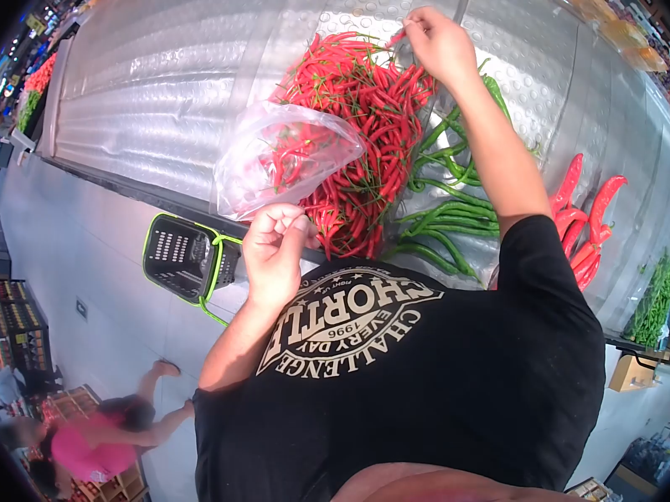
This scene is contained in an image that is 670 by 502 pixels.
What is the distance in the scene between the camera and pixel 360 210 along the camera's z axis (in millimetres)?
500

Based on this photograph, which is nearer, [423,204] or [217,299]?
[423,204]

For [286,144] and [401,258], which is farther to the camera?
[401,258]

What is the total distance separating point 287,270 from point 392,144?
31.0 centimetres

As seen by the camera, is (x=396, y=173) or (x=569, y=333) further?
(x=396, y=173)

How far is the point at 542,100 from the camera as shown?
1.131 ft

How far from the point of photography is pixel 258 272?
28.5 cm

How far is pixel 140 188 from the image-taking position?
0.646 metres

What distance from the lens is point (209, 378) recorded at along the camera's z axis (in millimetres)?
326

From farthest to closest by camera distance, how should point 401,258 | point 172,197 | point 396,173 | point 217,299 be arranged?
1. point 217,299
2. point 172,197
3. point 401,258
4. point 396,173

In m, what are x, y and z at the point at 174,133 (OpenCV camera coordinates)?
(-0.455, -0.328, 0.568)

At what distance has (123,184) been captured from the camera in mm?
651

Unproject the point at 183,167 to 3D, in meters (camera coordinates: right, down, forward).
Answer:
(-0.422, -0.228, 0.598)

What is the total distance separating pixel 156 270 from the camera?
1.167m

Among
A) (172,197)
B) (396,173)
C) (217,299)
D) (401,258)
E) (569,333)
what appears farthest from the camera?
(217,299)

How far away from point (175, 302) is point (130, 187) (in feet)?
3.410

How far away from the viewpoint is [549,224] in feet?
0.826

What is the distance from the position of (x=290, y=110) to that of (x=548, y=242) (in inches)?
15.81

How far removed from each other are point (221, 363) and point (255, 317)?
4.26 inches

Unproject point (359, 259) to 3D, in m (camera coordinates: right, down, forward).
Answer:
(0.052, 0.018, 0.546)

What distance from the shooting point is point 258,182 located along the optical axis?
19.70 inches

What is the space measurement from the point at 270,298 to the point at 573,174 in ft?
2.079

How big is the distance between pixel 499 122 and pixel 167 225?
4.945ft
